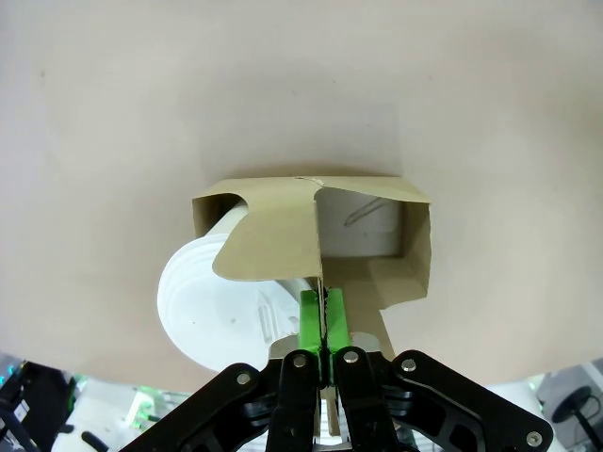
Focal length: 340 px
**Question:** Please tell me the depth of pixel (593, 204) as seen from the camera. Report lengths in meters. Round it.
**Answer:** 0.32 m.

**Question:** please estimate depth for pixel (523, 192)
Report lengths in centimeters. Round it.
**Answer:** 32 cm.

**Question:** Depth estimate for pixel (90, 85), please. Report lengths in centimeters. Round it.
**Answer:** 29 cm.

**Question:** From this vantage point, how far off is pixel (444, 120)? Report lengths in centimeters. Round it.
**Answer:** 30 cm.

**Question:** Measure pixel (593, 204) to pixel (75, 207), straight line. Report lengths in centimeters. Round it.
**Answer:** 63 cm.

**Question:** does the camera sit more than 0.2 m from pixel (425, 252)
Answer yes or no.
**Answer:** Yes.

